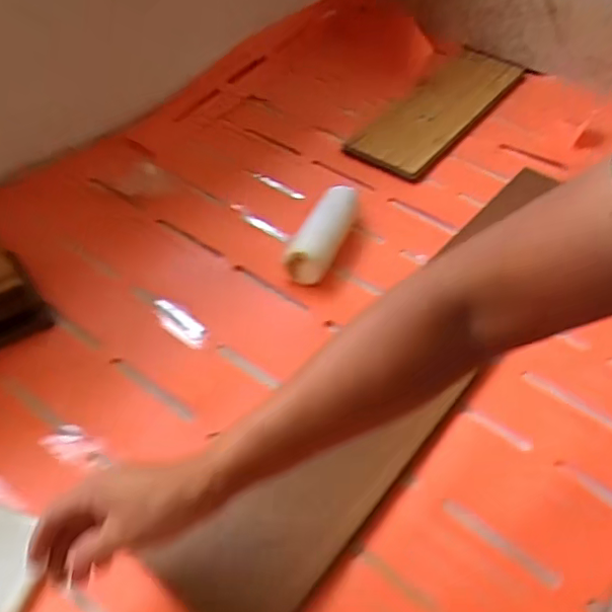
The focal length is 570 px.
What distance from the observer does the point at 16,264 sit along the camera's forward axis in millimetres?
745

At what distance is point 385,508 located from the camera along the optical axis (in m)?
0.590

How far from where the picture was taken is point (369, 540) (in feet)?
1.879

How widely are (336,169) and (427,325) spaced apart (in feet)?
2.124

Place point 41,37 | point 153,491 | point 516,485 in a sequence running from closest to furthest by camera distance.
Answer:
1. point 153,491
2. point 516,485
3. point 41,37

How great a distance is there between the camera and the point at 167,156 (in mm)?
987

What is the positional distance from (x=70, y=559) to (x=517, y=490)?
1.473 ft

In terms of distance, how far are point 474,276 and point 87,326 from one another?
0.528 m

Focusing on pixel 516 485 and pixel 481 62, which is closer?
pixel 516 485

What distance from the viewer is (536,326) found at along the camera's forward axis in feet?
1.254

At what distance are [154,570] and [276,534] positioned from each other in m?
0.118

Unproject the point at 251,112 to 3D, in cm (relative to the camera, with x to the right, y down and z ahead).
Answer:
(-10.3, -36.7, 108.1)

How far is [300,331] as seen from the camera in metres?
0.764

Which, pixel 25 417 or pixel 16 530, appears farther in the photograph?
pixel 25 417

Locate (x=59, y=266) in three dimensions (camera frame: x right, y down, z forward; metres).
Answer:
(-0.333, -0.053, 0.767)

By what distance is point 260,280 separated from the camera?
0.808 meters

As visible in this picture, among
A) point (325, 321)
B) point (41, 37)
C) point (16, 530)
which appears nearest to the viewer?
point (16, 530)

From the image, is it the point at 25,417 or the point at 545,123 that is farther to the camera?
the point at 545,123

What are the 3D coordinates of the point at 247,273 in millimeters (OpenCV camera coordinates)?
(-84, -47, 816)

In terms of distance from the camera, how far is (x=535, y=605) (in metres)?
0.551

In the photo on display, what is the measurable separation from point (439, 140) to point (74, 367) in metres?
0.724

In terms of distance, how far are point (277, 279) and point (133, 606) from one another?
1.433 feet

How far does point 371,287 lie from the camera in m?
0.823
